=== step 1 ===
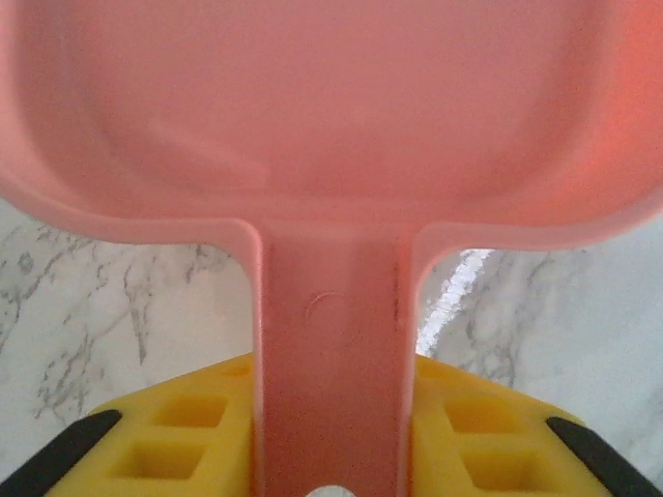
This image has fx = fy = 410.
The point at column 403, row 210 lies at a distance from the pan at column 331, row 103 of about 3.3 centimeters.
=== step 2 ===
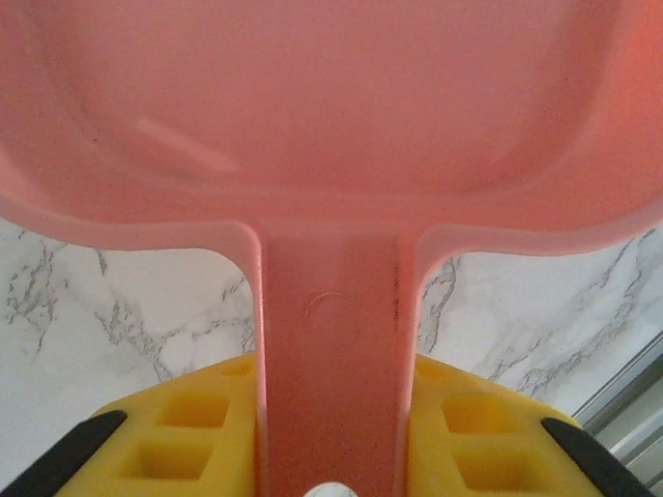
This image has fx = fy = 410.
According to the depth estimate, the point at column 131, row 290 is 12.7 centimeters from the camera.
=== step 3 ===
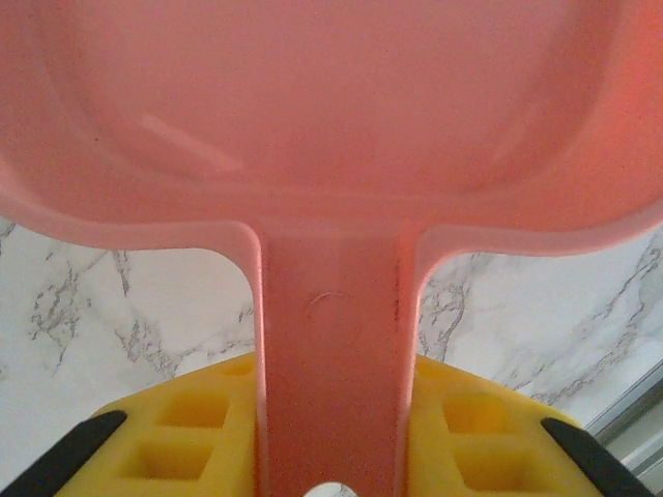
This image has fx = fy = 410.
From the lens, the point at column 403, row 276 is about 6.4 centimeters away.
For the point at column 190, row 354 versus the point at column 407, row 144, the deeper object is the point at column 190, row 354.
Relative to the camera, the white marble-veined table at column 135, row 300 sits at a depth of 12.9 centimeters.
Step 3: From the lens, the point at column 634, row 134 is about 7.5 centimeters away.
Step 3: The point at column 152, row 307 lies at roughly 13.1 centimeters from the camera.
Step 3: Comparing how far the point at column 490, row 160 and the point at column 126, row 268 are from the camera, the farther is the point at column 126, row 268.
